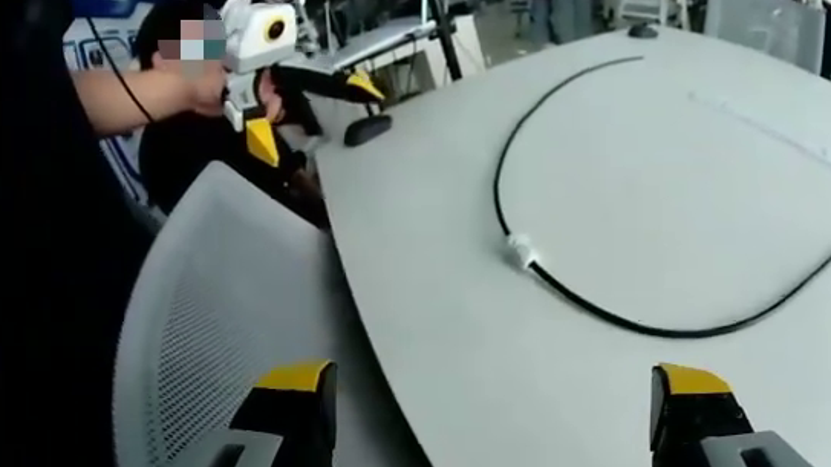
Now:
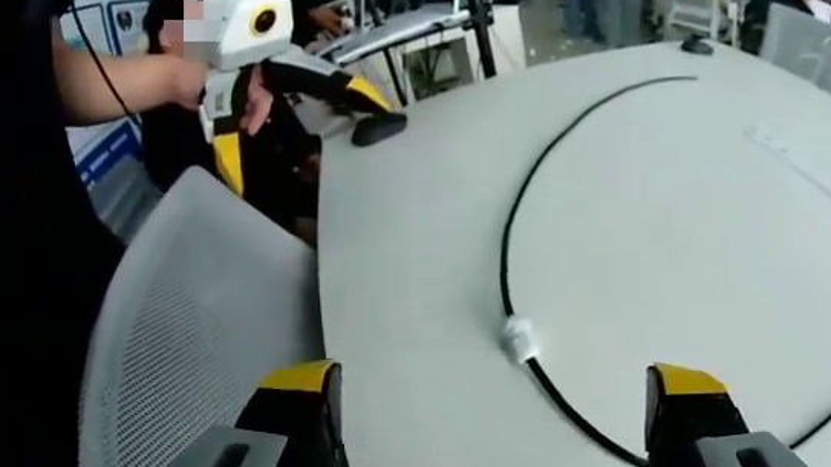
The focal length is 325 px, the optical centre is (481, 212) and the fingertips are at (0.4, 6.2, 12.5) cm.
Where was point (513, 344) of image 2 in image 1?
[516, 255]
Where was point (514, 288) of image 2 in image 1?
[509, 220]
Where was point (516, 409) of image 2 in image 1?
[528, 303]
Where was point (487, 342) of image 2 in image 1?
[493, 260]
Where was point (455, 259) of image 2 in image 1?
[456, 210]
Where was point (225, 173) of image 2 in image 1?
[261, 151]
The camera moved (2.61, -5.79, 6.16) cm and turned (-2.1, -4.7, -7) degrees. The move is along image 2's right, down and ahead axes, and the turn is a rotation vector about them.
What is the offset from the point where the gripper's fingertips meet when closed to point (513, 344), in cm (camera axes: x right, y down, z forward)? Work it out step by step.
Same point in image 1: (516, 255)
Lens distortion: too large to triangulate
Depth by eye ≈ 19.6 cm
Right of the camera ≈ 2.1 cm
Down from the camera ≈ 8.5 cm
Offset = (right, down, depth) - fingertips = (2.1, 8.5, 19.6) - (0.4, 6.2, 12.5) = (1.7, 2.3, 7.1) cm
Between the fingers? no
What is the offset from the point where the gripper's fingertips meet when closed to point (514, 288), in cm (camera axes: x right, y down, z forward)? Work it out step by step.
Same point in image 1: (509, 220)
Lens distortion: small
With the camera's turn undone = (509, 220) rotated by (2.1, 4.7, 7) degrees = (536, 213)
Parallax in y = 213 - 288 = -75 px
Pixels from centre = 213 - 212 = 1 px
Depth = (focal length · move down - pixels from centre · move ahead) / parallax = (325 · (-5.79) - 1 · 6.16) / (-75) = (-1881.75 - 6.16) / (-75) = -1887.91 / (-75) = 25.2 cm
Right of the camera ≈ 2.7 cm
Down from the camera ≈ 6.0 cm
Offset = (right, down, depth) - fingertips = (2.7, 6.0, 25.2) - (0.4, 6.2, 12.5) = (2.3, -0.2, 12.7) cm
Between the fingers? no
